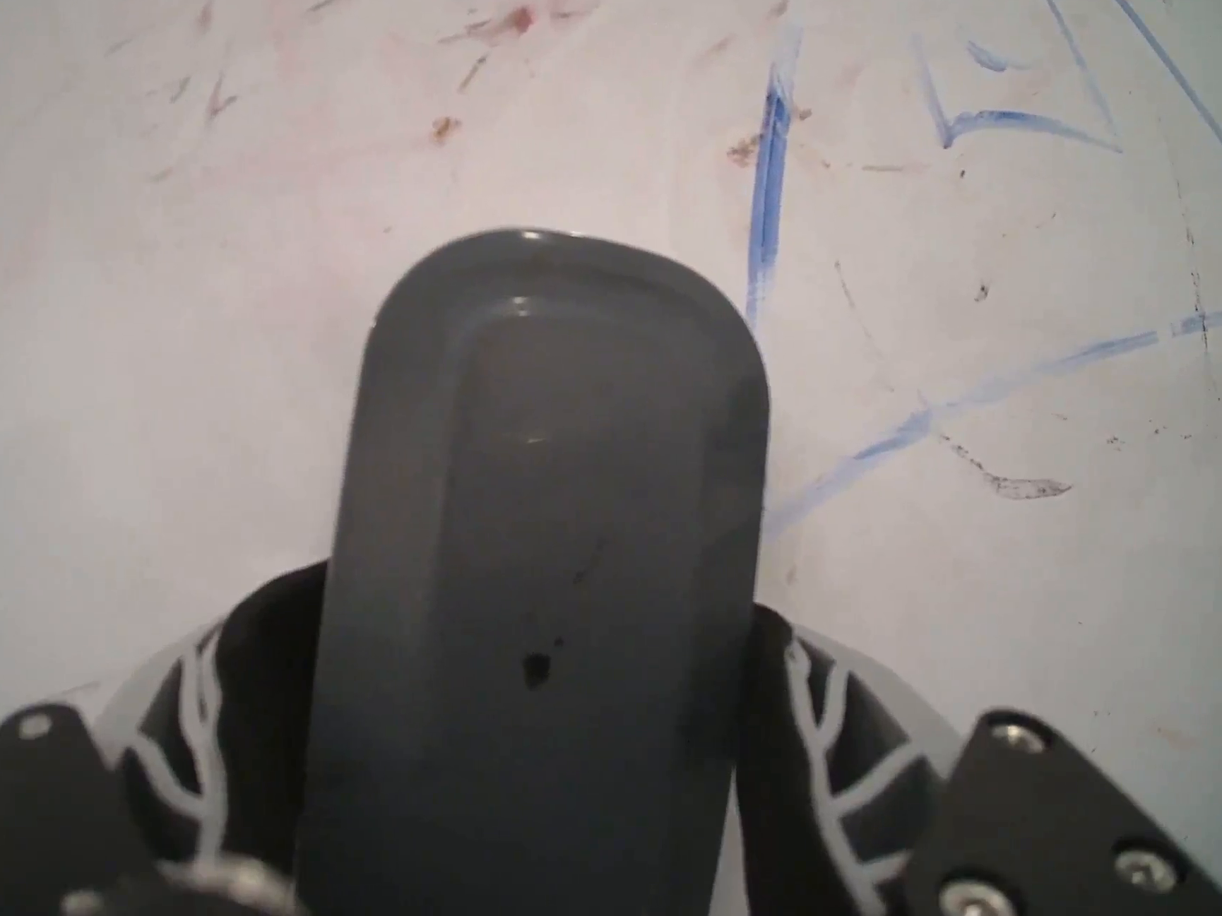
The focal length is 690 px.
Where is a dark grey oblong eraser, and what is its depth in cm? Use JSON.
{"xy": [537, 609], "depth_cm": 8.9}
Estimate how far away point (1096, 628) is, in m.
0.131
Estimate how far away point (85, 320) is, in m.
0.101
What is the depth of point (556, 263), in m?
0.094
